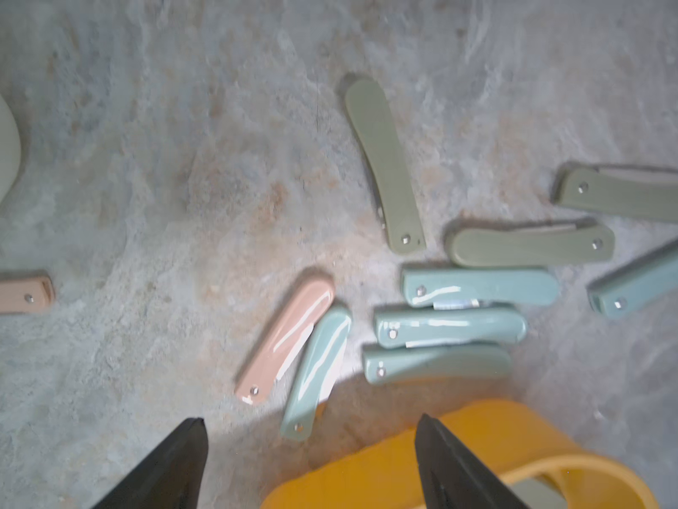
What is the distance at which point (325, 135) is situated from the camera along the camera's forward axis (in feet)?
0.553

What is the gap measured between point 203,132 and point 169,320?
11.5cm

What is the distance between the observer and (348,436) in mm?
202

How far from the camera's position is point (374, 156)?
17.0 cm

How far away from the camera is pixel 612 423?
0.219 meters

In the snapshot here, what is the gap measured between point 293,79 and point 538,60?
13.6cm

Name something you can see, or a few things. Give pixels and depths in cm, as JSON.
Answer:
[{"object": "pink knife", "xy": [286, 339], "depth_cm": 17.6}, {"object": "lone olive knife", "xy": [383, 163], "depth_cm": 17.1}, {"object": "teal knife", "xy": [315, 370], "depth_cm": 18.3}]

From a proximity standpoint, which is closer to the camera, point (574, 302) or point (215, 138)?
point (215, 138)

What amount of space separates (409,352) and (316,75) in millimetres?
166

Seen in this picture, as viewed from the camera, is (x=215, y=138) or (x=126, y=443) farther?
(x=126, y=443)

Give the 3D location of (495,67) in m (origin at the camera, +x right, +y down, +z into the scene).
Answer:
(0.085, -0.097, 0.171)

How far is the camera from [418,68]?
16.7 cm

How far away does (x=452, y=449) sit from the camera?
75mm

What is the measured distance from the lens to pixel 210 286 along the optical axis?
178 millimetres

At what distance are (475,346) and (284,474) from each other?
161 mm

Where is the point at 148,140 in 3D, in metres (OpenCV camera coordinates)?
(-0.112, -0.063, 0.159)

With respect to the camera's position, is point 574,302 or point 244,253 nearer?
point 244,253

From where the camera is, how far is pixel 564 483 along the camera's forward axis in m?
0.212
